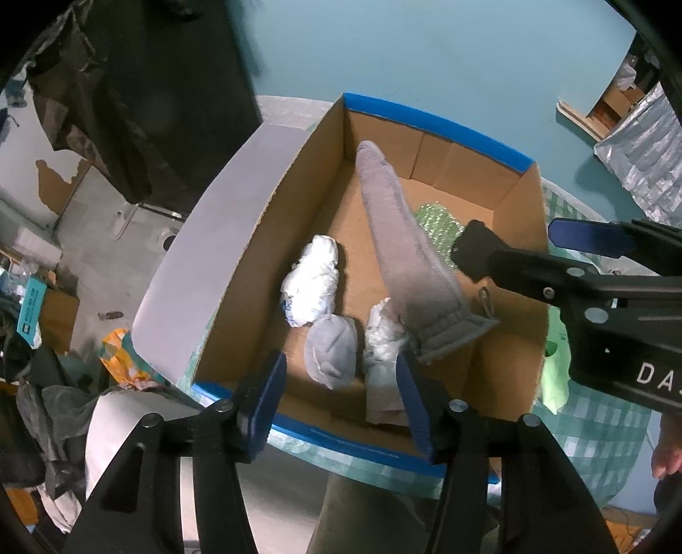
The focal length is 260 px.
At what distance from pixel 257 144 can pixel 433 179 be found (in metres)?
0.260

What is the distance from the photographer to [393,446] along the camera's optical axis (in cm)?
16.4

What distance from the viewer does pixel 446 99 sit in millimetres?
597

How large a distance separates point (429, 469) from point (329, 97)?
1.000 meters

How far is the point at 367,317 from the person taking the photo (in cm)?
26.5

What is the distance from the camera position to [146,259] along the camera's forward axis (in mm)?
1069

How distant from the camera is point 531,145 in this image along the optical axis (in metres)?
0.589

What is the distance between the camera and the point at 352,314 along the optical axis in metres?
0.266

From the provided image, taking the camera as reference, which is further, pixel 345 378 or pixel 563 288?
pixel 345 378

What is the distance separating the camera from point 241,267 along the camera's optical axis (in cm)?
17.0

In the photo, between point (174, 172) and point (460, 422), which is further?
point (174, 172)

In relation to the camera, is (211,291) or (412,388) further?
(211,291)

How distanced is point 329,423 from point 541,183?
293mm

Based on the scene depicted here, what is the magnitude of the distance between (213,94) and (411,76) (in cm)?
61.2

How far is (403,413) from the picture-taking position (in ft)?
0.671

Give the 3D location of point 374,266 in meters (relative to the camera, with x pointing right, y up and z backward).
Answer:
(0.039, 0.023, -0.282)

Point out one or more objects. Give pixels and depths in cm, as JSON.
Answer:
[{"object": "cardboard box", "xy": [434, 123], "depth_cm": 22.0}, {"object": "balled grey sock", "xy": [330, 353], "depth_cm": 20.7}, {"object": "long grey mitt", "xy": [404, 256], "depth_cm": 19.4}]

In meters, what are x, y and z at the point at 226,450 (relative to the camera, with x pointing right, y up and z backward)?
(-0.031, -0.045, -0.057)
